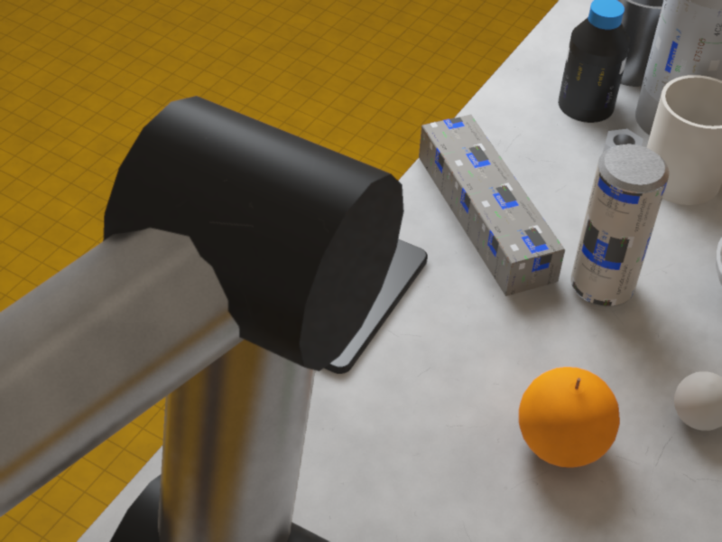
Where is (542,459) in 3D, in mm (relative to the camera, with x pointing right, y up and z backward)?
(130, -134, -871)

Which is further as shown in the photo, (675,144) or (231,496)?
(675,144)

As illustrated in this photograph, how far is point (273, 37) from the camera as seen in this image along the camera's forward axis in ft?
9.163

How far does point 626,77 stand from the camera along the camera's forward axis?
3.889 feet

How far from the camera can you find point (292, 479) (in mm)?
592

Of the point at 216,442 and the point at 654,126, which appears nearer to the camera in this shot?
the point at 216,442

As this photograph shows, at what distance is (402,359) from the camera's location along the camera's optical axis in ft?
3.106

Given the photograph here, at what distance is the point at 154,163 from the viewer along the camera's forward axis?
495 millimetres

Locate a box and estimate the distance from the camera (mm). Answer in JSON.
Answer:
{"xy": [491, 205], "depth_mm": 1013}

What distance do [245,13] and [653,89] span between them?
6.144 ft

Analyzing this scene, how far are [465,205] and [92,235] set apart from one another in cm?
144.0

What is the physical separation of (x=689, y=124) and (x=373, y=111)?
164.0cm

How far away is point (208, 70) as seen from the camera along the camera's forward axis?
106.28 inches

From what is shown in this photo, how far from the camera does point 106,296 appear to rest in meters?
0.480

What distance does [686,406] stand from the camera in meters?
0.890

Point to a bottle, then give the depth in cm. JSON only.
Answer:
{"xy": [595, 63], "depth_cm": 110.4}

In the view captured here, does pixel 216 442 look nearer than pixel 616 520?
Yes

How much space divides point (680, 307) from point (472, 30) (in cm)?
193.8

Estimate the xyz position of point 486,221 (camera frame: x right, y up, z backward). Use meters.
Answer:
(0.103, 0.040, -0.999)
